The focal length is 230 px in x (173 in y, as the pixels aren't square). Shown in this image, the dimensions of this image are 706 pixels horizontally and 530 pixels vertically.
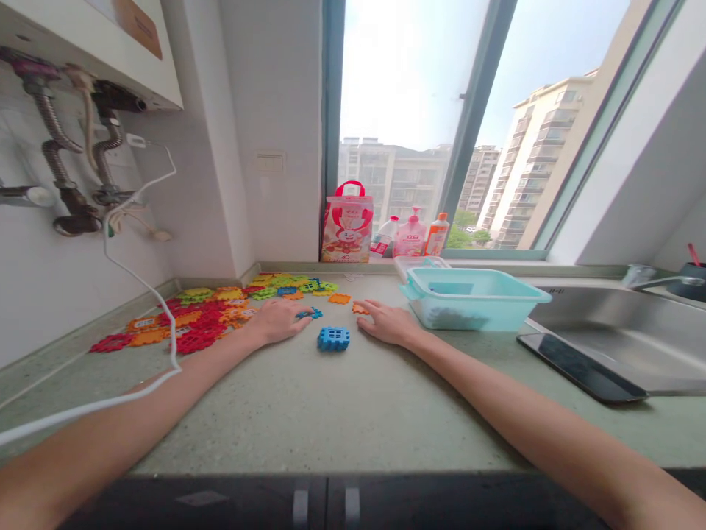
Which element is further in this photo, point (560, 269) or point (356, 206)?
point (560, 269)

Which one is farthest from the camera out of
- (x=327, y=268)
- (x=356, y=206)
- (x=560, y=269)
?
(x=560, y=269)

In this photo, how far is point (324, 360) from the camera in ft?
1.27

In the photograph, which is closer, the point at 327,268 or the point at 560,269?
the point at 327,268

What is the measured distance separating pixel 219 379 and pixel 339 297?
1.119 feet

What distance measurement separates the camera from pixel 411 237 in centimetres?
79.8

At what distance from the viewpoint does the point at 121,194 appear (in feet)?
1.25

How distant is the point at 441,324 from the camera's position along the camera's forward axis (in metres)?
0.49

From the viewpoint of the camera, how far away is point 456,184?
79.6cm

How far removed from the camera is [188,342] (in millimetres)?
394

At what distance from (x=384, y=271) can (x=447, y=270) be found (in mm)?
229

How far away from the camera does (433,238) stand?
2.716ft

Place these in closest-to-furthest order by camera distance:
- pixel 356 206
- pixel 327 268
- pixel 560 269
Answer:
pixel 356 206 → pixel 327 268 → pixel 560 269

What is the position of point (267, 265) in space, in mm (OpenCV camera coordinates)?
(-296, -1, 762)

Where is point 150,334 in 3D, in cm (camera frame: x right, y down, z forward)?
(-40.2, 18.1, 41.9)

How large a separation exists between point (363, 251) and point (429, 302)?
0.37m

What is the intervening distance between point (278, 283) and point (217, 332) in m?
0.27

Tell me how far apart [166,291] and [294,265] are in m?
0.37

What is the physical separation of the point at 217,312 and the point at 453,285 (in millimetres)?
585

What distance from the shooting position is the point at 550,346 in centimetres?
45.6

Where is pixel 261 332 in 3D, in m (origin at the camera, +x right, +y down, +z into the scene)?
(-0.161, 0.157, 0.391)

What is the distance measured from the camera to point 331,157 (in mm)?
719
